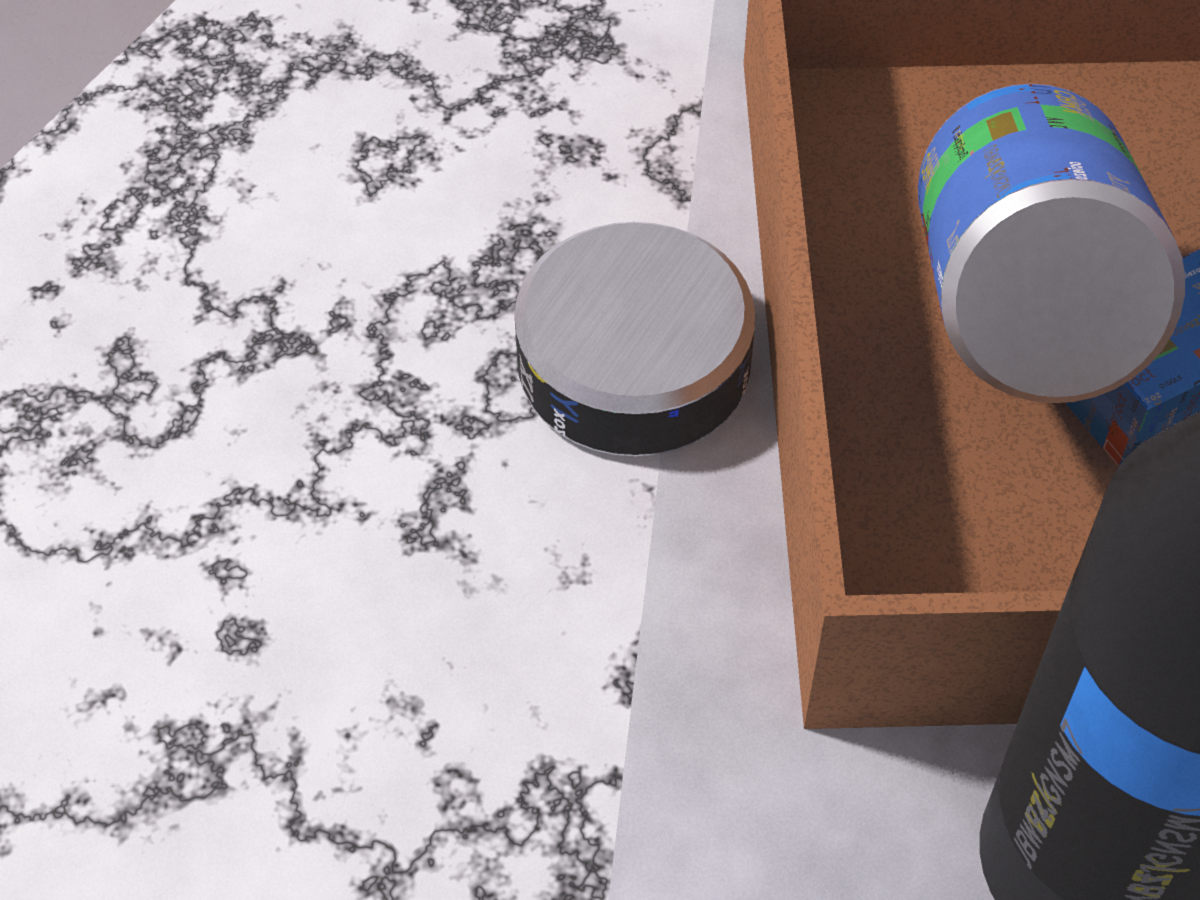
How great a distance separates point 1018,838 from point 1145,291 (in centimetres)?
17.0

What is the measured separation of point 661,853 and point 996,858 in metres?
0.103

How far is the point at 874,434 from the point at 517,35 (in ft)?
0.792

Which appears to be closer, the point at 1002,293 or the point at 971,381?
the point at 1002,293

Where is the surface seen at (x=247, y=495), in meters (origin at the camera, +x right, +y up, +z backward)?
(-0.124, -0.016, -0.707)

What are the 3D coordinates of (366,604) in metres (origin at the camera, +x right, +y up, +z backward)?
(-0.079, -0.052, -0.682)

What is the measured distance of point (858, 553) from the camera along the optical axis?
0.689m

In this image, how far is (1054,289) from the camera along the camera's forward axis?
0.616 meters

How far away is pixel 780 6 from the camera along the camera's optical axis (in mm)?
735

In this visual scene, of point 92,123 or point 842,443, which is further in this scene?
point 92,123

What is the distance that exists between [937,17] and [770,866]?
353 millimetres

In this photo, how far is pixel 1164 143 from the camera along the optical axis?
794 millimetres

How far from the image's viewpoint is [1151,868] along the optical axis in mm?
544

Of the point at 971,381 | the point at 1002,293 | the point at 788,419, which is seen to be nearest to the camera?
the point at 1002,293

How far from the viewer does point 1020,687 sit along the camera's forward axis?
63.5cm

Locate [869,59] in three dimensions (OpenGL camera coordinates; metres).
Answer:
(0.109, 0.158, -0.814)

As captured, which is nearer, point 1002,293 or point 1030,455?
point 1002,293

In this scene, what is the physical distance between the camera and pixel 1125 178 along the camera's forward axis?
2.033 ft

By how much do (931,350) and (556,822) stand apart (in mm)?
228

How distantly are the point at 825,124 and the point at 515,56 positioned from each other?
131 millimetres

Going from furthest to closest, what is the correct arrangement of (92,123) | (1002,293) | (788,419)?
(92,123) → (788,419) → (1002,293)

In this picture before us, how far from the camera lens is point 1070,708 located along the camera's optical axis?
1.698ft

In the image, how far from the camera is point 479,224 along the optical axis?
776mm
